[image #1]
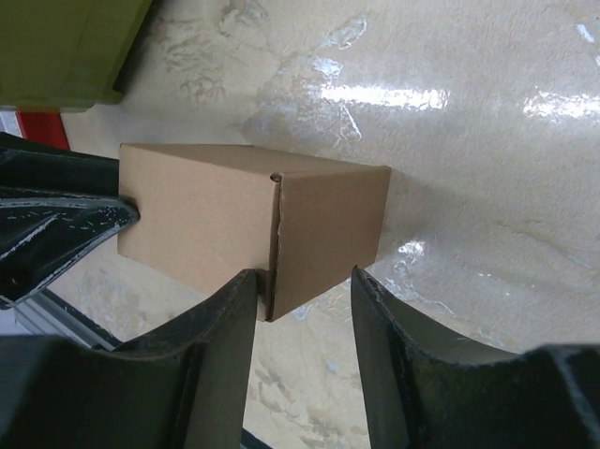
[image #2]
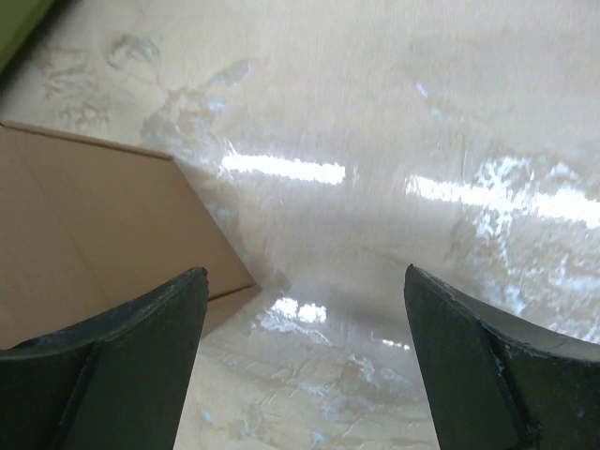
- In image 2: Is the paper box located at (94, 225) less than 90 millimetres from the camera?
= no
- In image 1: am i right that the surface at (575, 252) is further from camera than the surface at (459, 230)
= no
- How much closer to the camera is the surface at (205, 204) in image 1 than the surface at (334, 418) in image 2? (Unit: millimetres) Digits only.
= 53
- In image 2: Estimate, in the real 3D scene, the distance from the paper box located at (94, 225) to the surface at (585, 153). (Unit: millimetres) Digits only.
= 219
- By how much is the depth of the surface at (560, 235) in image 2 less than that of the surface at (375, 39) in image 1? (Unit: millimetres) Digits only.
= 35
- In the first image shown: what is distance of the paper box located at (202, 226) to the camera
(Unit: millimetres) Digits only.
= 157
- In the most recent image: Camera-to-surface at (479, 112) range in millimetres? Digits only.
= 182
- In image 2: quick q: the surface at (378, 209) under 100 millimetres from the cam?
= no
